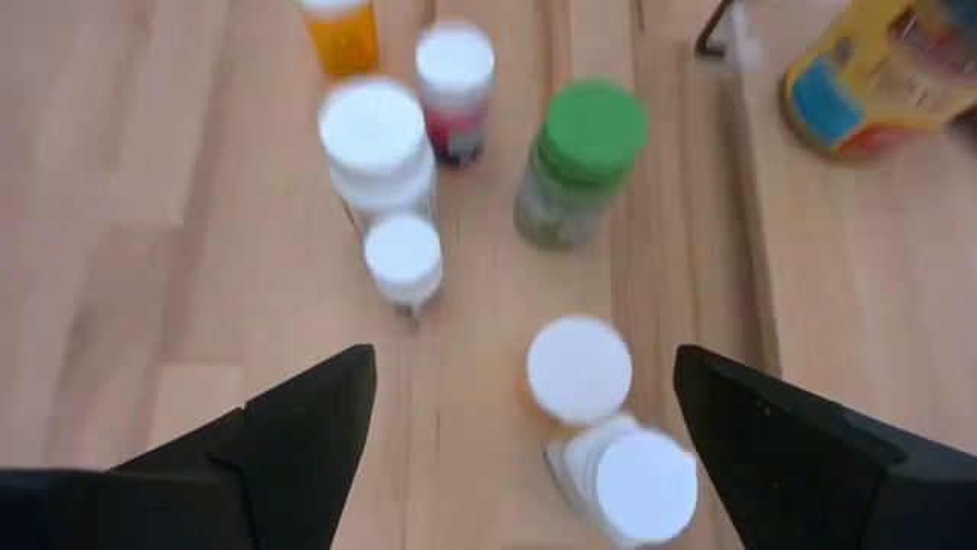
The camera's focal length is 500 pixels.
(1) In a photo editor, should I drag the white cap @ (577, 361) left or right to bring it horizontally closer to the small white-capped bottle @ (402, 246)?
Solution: left
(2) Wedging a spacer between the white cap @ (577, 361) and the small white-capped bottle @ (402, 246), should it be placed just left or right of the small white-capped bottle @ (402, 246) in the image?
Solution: right
